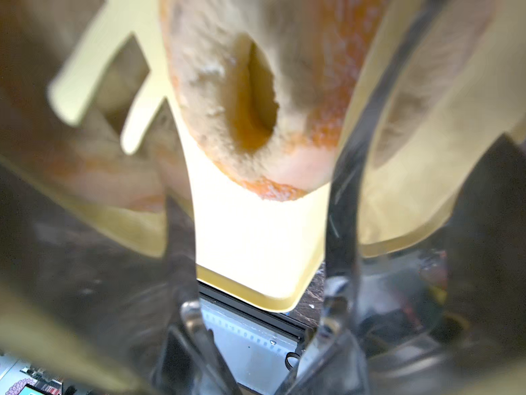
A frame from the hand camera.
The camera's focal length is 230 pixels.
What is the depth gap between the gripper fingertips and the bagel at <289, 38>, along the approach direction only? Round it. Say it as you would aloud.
One centimetre
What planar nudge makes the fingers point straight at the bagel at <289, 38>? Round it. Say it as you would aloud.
One centimetre to the right, ten centimetres up
